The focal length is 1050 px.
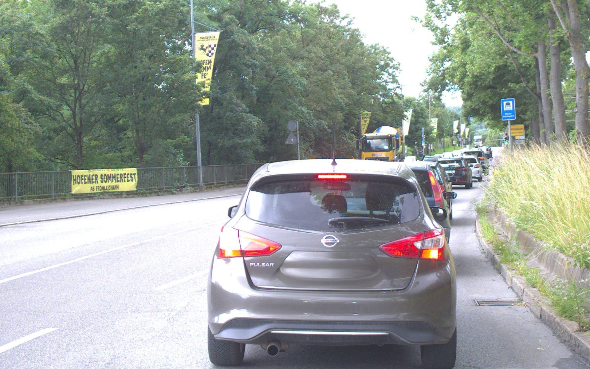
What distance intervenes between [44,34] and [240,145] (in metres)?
15.6

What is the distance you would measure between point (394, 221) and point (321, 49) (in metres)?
64.4

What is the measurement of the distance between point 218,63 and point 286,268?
43.9 metres

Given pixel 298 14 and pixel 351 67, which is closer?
pixel 298 14

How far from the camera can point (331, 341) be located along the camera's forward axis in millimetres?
6859

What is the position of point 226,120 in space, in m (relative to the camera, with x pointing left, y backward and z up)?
(3.67, -58.37, 3.33)

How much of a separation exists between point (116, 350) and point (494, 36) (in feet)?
134

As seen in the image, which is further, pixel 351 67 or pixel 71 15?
pixel 351 67

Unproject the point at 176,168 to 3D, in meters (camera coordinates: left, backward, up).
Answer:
(5.30, -48.03, 0.55)

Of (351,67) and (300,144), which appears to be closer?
(300,144)

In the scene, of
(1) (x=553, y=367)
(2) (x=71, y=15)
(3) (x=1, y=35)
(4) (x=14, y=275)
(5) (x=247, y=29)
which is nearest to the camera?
(1) (x=553, y=367)

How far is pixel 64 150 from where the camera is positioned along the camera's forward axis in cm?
4399

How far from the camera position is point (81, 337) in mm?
9037

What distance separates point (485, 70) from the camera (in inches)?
2051

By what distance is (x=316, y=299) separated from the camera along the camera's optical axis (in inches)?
276

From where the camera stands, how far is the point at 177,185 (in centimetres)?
4652

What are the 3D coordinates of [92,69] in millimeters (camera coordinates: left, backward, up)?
(8693, -45624, 4785)

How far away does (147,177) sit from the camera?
44.2 meters

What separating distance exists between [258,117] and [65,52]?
14.1 m

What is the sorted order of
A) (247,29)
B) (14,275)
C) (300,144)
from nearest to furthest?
(14,275), (247,29), (300,144)

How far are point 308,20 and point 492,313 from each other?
62179mm

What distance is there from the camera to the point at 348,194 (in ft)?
23.5

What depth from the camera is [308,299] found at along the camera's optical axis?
22.9 ft
